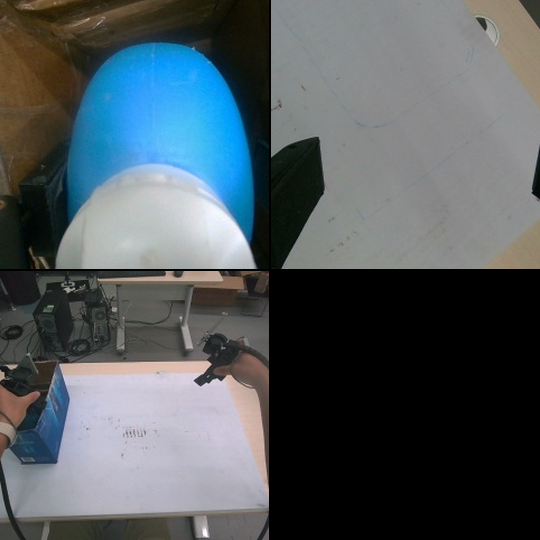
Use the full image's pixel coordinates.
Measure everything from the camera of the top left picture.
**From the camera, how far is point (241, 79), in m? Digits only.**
0.135

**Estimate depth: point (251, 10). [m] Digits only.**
0.108

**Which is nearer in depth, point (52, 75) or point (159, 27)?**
point (52, 75)

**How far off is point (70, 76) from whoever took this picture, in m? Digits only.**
0.126

